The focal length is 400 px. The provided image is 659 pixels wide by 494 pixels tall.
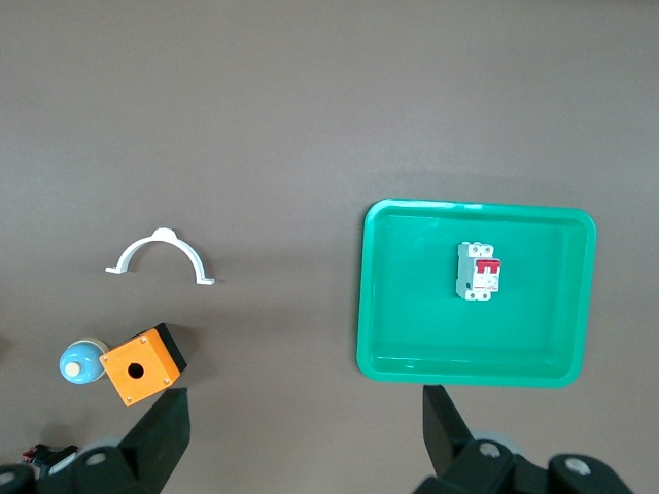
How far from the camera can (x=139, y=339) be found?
1.728 feet

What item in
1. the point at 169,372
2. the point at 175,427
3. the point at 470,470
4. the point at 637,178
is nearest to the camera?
the point at 470,470

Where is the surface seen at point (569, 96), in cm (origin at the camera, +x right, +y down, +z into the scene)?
(34.3, -22.0, 57.0)

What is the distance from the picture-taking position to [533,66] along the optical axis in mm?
565

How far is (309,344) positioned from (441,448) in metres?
0.485

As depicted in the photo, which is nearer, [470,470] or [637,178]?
[470,470]

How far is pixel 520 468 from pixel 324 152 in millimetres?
513

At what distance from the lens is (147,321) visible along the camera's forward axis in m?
0.589

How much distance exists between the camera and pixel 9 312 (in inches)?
22.98

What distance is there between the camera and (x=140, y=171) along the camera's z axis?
0.569m

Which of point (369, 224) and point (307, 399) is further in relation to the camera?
point (307, 399)

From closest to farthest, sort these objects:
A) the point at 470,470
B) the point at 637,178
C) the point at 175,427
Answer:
the point at 470,470 < the point at 175,427 < the point at 637,178

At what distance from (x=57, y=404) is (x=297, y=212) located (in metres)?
0.467

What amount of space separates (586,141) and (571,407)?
404 mm

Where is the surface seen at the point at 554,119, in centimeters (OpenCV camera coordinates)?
(32.2, -18.7, 57.3)

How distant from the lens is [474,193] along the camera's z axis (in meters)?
0.581

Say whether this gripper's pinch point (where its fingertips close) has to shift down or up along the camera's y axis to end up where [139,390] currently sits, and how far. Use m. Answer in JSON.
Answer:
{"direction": "down", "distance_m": 0.131}

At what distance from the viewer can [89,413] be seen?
601mm

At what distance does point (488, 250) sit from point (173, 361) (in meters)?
0.464

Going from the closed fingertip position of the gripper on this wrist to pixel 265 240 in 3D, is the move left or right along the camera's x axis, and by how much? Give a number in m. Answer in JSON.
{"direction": "left", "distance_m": 0.087}

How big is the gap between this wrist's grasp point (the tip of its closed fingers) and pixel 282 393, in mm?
472

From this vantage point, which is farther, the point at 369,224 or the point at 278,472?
the point at 278,472

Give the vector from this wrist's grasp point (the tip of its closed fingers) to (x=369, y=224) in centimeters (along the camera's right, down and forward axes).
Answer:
(6.3, -9.3, 39.4)

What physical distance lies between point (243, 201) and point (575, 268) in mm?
494

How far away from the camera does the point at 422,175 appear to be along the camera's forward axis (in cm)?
57.7

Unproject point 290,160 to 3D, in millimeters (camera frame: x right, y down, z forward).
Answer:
(-59, -127, 571)

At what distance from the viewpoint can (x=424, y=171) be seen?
22.71 inches
